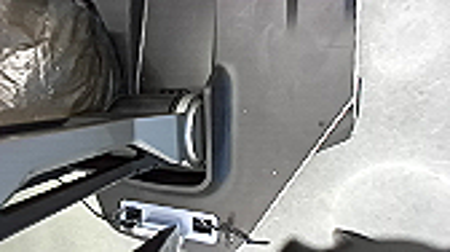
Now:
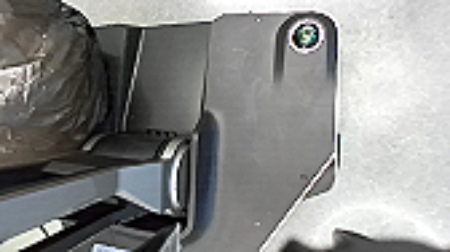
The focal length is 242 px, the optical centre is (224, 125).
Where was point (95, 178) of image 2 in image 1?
[111, 125]
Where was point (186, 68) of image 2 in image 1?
[194, 22]
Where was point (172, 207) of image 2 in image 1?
[189, 159]
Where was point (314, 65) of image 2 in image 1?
[331, 3]
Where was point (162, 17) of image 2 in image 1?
out of view
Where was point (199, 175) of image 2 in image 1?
[214, 128]
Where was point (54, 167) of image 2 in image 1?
[73, 122]
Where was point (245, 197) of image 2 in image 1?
[261, 147]
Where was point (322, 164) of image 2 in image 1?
[341, 109]
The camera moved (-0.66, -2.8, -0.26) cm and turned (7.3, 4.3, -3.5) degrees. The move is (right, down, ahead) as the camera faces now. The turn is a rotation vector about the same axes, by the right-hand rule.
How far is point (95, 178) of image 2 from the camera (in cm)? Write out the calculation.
Match in image 1: (111, 125)
Lens distortion: small
Without the rotation = (111, 125) rotated by (-7.3, -4.3, 3.5) degrees = (86, 149)
Disparity in y = 149 − 178 = -29 px
Pixels from centre = 149 − 125 = 24 px
Depth = (focal length × move down − pixels from centre × move ahead) / disparity = (242 × (-2.8) − 24 × (-0.26)) / (-29) = (-677.6 − (-6.24)) / (-29) = -671.36 / (-29) = 23.2 cm
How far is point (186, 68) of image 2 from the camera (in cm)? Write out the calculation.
Match in image 1: (194, 22)
Lens distortion: small
Without the rotation = (194, 22) rotated by (-7.3, -4.3, 3.5) degrees = (182, 54)
Disparity in y = 54 − 68 = -14 px
Pixels from centre = 54 − 125 = -71 px
Depth = (focal length × move down − pixels from centre × move ahead) / disparity = (242 × (-2.8) − (-71) × (-0.26)) / (-14) = (-677.6 − 18.46) / (-14) = -696.06 / (-14) = 49.7 cm
